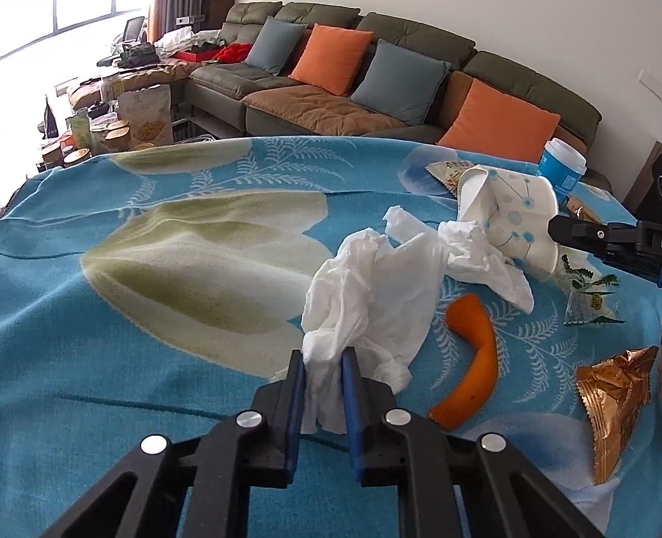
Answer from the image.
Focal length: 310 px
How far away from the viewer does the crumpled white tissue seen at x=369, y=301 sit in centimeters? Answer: 13.1 centimeters
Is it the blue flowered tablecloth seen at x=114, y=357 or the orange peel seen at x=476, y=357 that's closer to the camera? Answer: The blue flowered tablecloth
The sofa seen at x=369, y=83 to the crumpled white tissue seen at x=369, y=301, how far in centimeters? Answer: 153.4 centimeters
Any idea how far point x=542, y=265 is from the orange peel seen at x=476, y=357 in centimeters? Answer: 10.7 centimeters
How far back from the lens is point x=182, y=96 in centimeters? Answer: 180.0 centimeters
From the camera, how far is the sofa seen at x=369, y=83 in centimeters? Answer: 133.9 centimeters
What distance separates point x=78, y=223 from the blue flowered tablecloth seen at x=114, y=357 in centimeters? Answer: 11.5 centimeters
